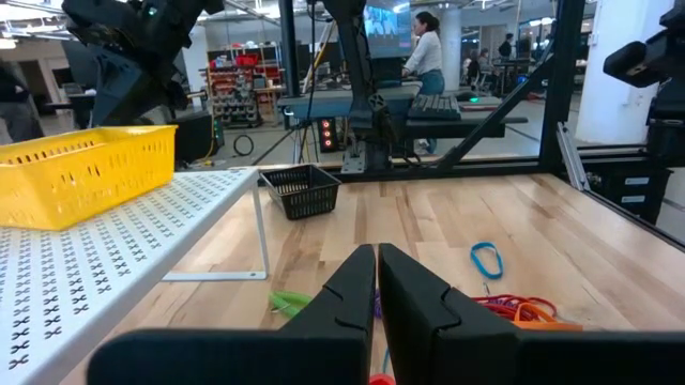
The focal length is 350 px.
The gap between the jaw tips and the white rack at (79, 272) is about 19.8 cm.
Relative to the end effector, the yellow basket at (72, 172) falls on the left.
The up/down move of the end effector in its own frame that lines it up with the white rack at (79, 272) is 5.8 cm down.
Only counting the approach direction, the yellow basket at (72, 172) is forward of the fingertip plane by 16.1 cm.
